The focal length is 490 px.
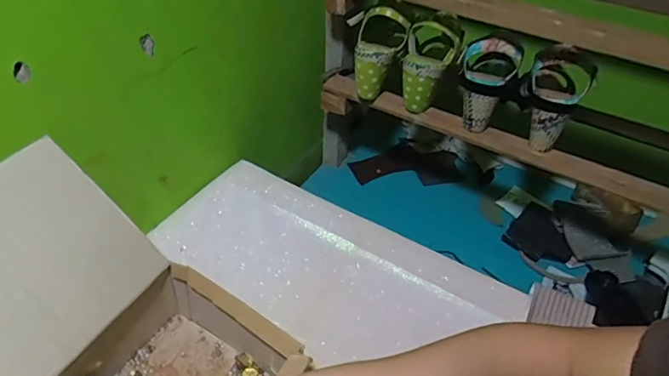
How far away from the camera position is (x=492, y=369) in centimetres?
32.5

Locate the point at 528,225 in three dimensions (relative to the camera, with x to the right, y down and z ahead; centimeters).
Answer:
(34.8, 6.8, 87.7)

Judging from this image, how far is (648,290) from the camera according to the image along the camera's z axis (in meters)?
0.81

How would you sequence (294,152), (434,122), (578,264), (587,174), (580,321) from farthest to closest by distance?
(294,152), (578,264), (434,122), (587,174), (580,321)

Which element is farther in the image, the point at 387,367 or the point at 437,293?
the point at 437,293

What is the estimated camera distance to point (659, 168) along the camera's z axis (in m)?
0.80

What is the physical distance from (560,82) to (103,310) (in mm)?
722

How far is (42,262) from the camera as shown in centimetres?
48.4

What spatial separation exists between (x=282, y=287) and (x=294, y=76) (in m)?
0.43

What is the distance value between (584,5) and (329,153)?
0.52 meters

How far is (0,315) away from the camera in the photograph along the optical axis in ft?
1.49

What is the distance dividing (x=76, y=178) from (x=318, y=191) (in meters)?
0.54

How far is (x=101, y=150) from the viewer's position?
1.934ft

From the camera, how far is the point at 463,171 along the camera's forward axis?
1062 mm

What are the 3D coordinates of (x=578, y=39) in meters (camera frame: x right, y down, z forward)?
(0.294, -0.179, 0.592)

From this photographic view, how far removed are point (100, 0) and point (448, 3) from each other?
1.387 feet

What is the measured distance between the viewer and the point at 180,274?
56.0 centimetres

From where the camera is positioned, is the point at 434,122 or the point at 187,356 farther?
the point at 434,122

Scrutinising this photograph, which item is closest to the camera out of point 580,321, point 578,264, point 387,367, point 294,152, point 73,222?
point 387,367

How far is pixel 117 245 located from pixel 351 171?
0.57 m

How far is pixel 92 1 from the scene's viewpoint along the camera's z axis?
1.672 ft

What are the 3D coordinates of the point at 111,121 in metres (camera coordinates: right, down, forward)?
(-0.265, -0.079, 0.582)

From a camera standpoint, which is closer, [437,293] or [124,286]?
[124,286]
